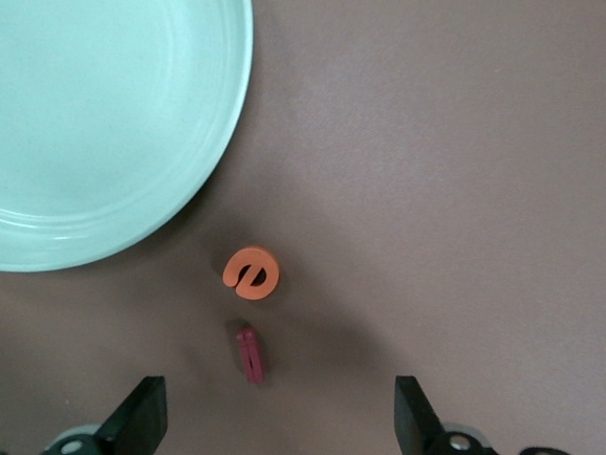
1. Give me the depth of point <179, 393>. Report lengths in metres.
0.207 m
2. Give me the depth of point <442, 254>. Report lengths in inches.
7.9 in
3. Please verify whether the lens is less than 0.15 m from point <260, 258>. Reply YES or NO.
NO
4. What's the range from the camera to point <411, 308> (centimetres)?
20.4 cm
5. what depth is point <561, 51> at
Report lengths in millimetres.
190 mm
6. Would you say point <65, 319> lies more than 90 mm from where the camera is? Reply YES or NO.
YES
